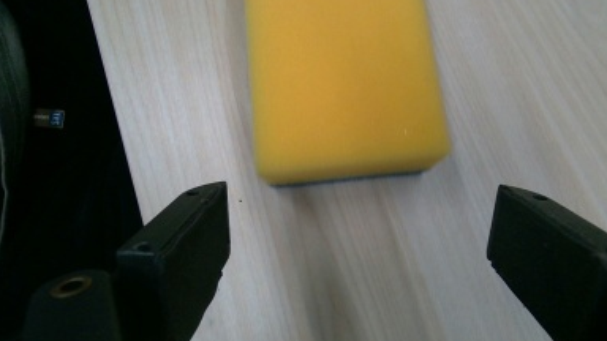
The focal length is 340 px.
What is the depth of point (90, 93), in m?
0.26
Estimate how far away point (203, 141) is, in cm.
15.6
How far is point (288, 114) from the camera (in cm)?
12.0
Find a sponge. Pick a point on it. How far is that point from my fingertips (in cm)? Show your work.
Where the fingertips would meet: at (351, 201), depth ≈ 11.2 cm
Sponge: at (345, 81), depth ≈ 12.2 cm
Ahead = object depth - fingertip depth = 12.2 - 11.2 = 1.0 cm
Right of the fingertips ≈ -0.2 cm
Down from the fingertips ≈ -4.2 cm
Straight-line distance = √(ahead² + right² + down²) = √(1.0² + (-0.2)² + (-4.2)²) = 4.3 cm
